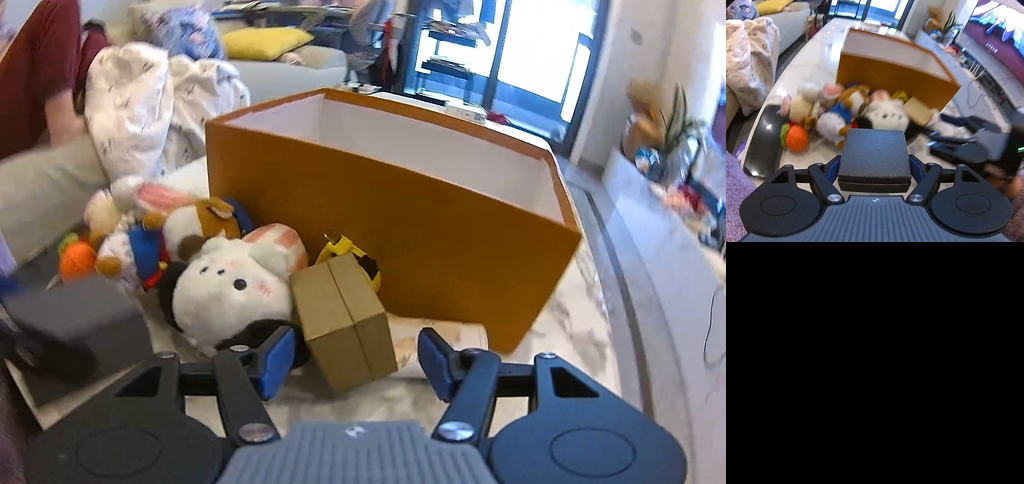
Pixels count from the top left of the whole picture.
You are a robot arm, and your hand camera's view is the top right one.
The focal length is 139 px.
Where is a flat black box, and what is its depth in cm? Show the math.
Pixel: (875, 154)
Endpoints: (840, 160), (909, 162)
Size in the image = √((909 - 840)² + (162 - 160)²) = 69 px
Real size ≈ 5.6 cm
Depth = focal length · real size / size in the image = 139 · 5.6 / 69 = 11.3 cm
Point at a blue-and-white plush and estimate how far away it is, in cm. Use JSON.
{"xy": [836, 119], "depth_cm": 19.7}
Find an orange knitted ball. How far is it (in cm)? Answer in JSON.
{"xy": [796, 137], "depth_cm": 19.0}
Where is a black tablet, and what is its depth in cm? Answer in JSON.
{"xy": [763, 137], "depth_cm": 19.8}
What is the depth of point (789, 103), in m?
0.198
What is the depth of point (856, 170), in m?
0.100
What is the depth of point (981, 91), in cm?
104.7
